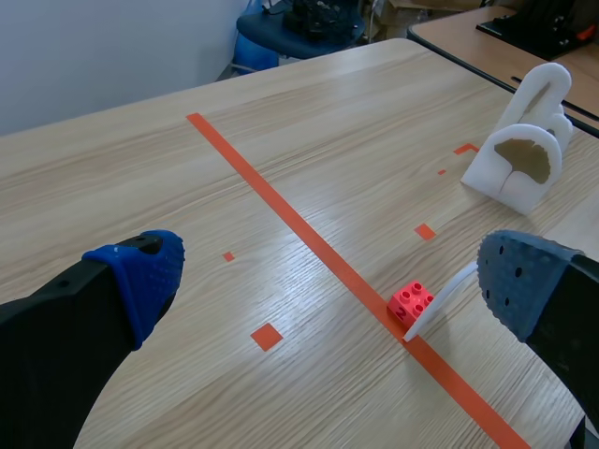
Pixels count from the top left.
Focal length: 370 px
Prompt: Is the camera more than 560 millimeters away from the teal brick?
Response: I can't tell, because I don't see any teal brick.

